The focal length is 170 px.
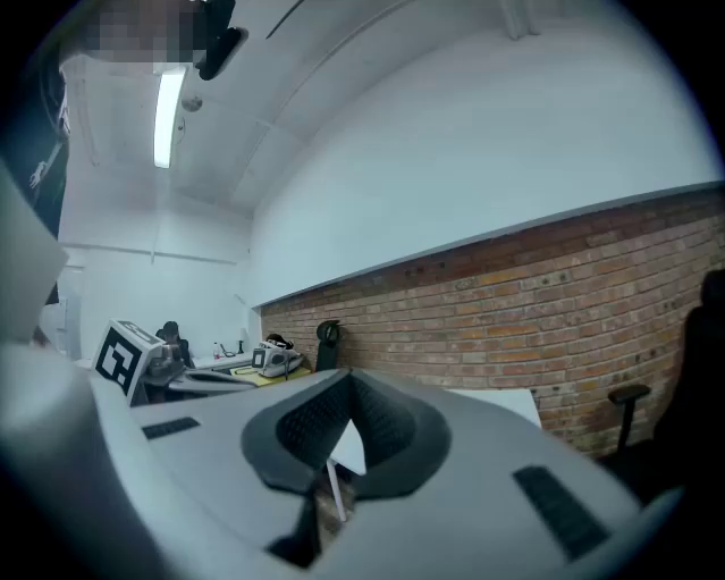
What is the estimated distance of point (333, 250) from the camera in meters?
1.103

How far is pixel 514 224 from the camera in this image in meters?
0.495

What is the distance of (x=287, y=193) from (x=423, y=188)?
157.0 cm

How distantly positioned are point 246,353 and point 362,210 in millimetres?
2231

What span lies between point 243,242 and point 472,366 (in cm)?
305.9

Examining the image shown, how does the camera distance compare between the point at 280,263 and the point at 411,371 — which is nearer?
the point at 411,371

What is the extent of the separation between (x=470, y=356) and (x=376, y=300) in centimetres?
59.2

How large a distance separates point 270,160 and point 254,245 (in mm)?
1188

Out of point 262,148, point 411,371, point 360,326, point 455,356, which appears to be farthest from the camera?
point 262,148

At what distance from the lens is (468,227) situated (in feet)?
1.995

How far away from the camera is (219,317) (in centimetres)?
186.4

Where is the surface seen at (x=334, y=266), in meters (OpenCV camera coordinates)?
(-0.183, -0.154, 1.086)

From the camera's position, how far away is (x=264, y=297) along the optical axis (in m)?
1.800

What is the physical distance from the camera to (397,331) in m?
0.930

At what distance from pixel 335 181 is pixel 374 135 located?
1.416 ft

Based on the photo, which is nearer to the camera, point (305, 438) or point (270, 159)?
point (305, 438)

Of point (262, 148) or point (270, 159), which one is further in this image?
point (270, 159)

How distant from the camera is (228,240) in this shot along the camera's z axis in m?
2.125

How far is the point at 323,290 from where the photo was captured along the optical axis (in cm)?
134.4

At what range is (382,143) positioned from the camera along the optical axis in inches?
34.88

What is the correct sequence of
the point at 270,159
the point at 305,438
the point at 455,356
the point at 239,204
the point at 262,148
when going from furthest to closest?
the point at 239,204
the point at 270,159
the point at 262,148
the point at 455,356
the point at 305,438

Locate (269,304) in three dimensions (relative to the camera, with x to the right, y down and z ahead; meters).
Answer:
(-1.189, 0.191, 2.031)

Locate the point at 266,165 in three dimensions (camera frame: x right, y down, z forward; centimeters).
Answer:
(-121.1, -157.4, 170.0)
